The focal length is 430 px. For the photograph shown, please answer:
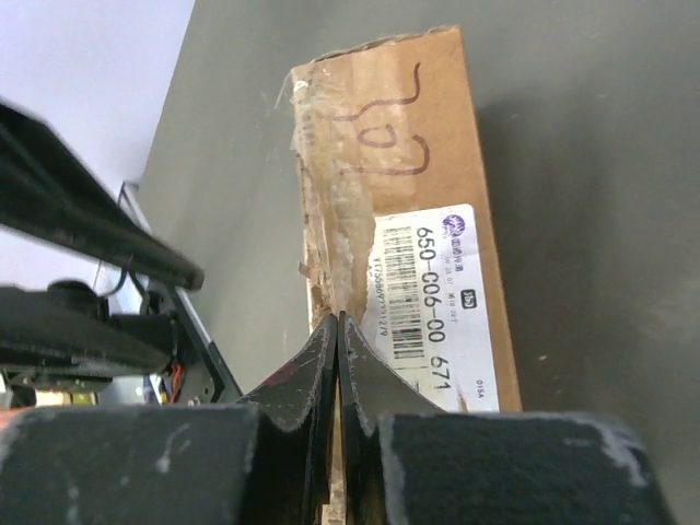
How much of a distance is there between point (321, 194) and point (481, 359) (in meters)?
0.084

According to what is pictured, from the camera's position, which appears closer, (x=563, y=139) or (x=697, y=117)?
(x=697, y=117)

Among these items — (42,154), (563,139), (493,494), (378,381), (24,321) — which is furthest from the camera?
(563,139)

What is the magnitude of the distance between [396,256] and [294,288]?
17.9 centimetres

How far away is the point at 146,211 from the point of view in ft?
1.873

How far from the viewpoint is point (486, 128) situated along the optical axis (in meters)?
0.223

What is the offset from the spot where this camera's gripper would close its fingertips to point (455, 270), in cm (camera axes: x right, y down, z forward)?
(4.2, -1.9, 0.5)

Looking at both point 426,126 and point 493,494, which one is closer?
point 493,494

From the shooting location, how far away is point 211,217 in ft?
1.422

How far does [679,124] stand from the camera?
0.164 metres

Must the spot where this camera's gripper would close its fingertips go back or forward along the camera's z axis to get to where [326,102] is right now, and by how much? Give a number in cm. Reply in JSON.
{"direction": "forward", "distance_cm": 2.5}

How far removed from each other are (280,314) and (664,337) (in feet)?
0.810

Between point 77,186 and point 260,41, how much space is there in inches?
12.57

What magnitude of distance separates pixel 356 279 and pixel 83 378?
0.326 meters

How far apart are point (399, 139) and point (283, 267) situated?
196 millimetres

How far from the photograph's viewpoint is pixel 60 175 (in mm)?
134

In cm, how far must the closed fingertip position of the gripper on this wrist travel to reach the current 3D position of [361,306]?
1.4

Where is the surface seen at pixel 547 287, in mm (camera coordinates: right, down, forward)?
(90, 10, 195)

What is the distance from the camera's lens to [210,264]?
427 mm

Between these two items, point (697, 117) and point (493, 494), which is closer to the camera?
point (493, 494)

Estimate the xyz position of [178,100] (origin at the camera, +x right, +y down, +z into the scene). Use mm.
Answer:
(-210, -204, 521)

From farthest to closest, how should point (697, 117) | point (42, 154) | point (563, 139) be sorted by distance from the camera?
point (563, 139)
point (697, 117)
point (42, 154)

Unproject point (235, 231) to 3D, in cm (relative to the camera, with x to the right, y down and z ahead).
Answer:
(-10.6, -3.2, 39.7)

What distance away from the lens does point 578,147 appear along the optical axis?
0.190 metres

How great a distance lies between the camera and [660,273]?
0.540 ft

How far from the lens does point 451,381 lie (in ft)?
0.490

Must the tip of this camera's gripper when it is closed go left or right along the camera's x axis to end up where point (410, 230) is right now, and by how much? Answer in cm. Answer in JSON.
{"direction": "right", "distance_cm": 2.6}
